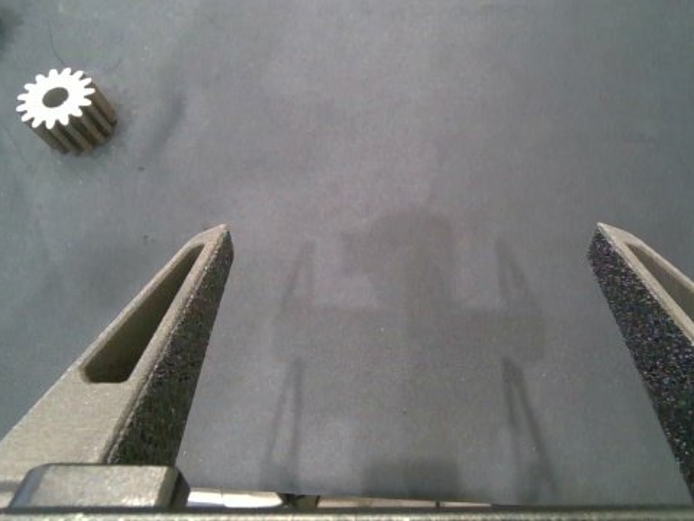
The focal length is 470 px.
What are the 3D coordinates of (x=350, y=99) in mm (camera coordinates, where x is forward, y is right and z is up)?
(287, 2, 98)

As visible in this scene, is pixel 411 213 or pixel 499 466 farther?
pixel 411 213

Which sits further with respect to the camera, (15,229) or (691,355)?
(15,229)

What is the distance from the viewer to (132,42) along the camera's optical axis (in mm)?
314

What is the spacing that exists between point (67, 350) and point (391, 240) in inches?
6.77

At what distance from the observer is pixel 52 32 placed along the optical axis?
0.322 m

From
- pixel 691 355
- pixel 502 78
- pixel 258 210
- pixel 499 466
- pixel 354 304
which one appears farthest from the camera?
pixel 502 78

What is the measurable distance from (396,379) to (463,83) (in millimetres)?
185

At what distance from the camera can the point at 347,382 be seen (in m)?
0.224

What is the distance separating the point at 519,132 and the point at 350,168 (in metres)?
0.102

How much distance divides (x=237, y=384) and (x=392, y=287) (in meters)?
0.089

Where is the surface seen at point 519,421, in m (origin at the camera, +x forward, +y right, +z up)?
(0.212, 0.080, -0.074)

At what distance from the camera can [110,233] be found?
0.262 meters

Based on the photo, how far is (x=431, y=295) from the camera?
0.237 metres

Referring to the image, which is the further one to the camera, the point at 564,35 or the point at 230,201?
the point at 564,35

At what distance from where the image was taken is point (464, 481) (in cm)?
20.4

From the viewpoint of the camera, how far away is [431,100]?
0.928ft

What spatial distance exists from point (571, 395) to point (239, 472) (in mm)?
157

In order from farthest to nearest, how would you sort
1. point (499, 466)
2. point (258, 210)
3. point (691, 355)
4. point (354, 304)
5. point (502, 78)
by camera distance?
point (502, 78) > point (258, 210) > point (354, 304) > point (499, 466) > point (691, 355)

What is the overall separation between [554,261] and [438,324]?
71mm

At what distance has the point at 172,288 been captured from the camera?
0.334 feet

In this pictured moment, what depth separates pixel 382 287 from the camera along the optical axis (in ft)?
0.789

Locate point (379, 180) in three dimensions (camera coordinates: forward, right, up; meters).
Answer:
(0.264, 0.019, 0.045)
